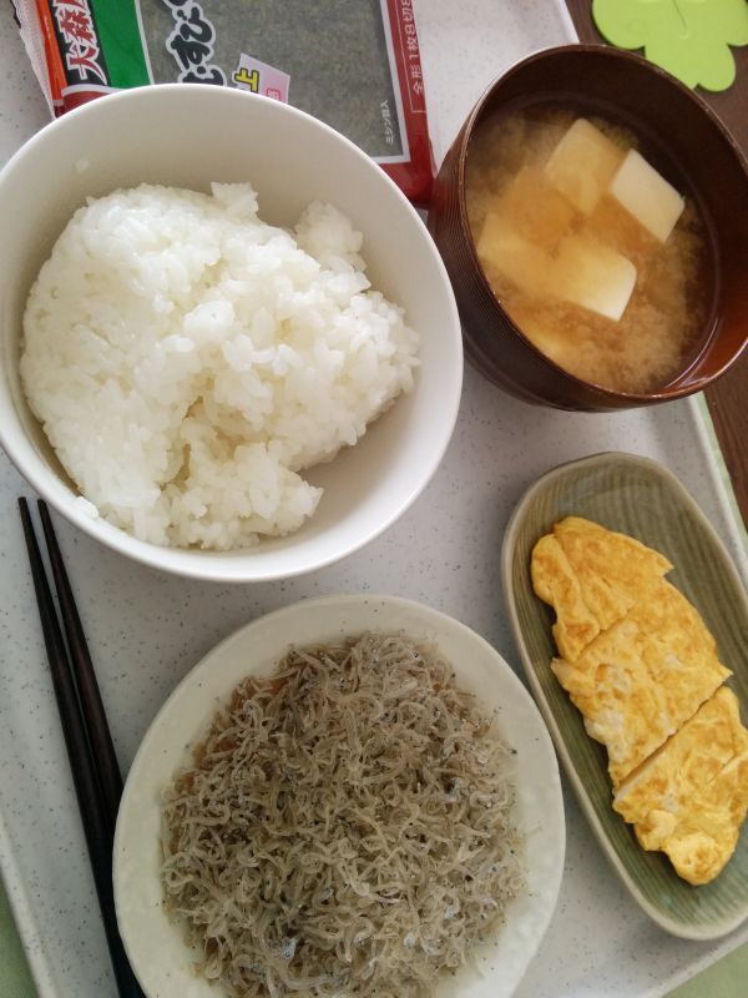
What's the camera depth reading for the spot at pixel (183, 416)?
a: 0.102 meters b: 0.228 meters c: 0.153 meters d: 0.341 meters
d: 0.341 meters

Could you tell me how far apart the white rice bowl at (207, 359) and the spot at pixel (693, 830) really are?
a: 0.156 meters b: 0.227 meters c: 0.331 meters
b: 0.227 meters

What's the camera's distance to the spot at pixel (693, 830)?
a: 0.425 meters b: 0.284 meters c: 0.190 meters d: 0.636 meters
a: 0.425 meters

